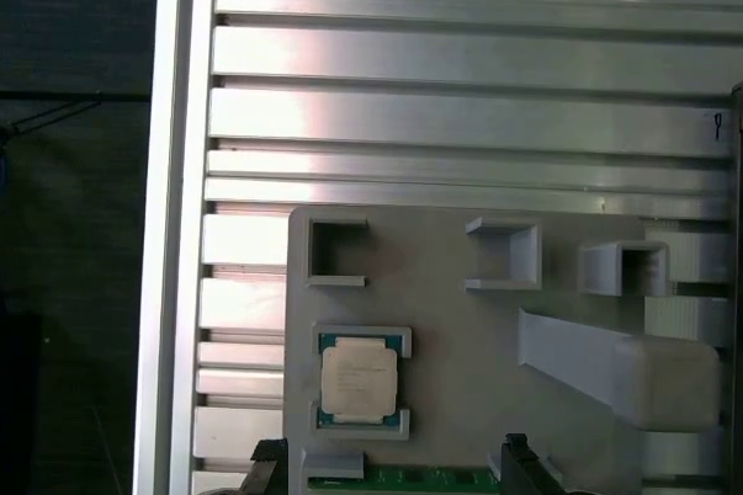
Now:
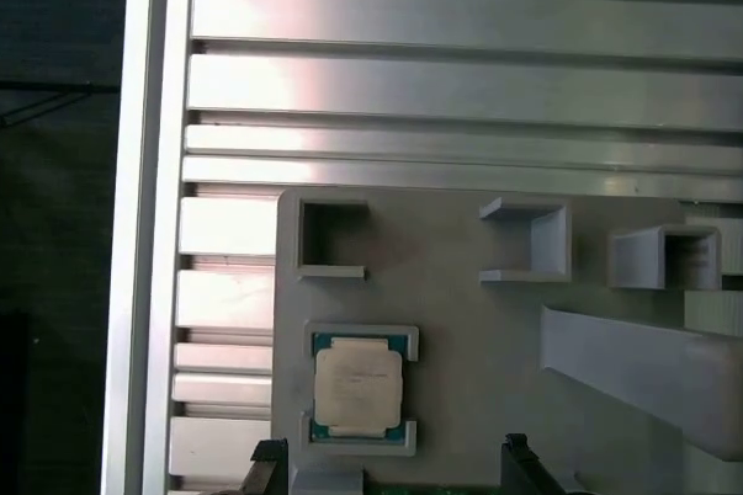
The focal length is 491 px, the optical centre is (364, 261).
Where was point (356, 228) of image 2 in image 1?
[357, 242]
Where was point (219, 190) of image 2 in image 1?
[237, 207]
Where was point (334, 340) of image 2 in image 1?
[338, 339]
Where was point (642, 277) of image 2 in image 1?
[603, 285]
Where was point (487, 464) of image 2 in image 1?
[473, 448]
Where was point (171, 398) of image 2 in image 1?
[196, 390]
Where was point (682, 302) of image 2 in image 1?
[642, 306]
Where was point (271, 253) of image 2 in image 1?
[283, 263]
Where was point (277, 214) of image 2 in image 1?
[289, 230]
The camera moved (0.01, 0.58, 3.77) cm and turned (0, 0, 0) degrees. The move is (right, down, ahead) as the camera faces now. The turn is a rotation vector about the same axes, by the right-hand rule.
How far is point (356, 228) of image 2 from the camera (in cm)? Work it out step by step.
Match in image 1: (357, 242)
Lens distortion: small
With the camera's turn undone = (357, 242) rotated by (0, 0, 0) degrees = (357, 242)
Disparity in y = 242 - 228 = 14 px
Pixels from centre = 242 - 261 = -19 px
Depth = (focal length × move down - pixels from centre × move ahead) / disparity = (491 × 0.58 - (-19) × 3.77) / 14 = (284.78 - (-71.63)) / 14 = 356.41 / 14 = 25.5 cm
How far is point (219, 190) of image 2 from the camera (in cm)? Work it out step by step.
Match in image 1: (237, 207)
Lens distortion: small
With the camera's turn undone = (237, 207) rotated by (0, 0, 0) degrees = (237, 207)
Disparity in x = 237 - 219 = 18 px
Pixels from centre = 237 - 364 = -127 px
Depth = (focal length × move right - pixels from centre × move ahead) / disparity = (491 × 0.01 - (-127) × 3.77) / 18 = (4.91 - (-478.79)) / 18 = 483.7 / 18 = 26.9 cm
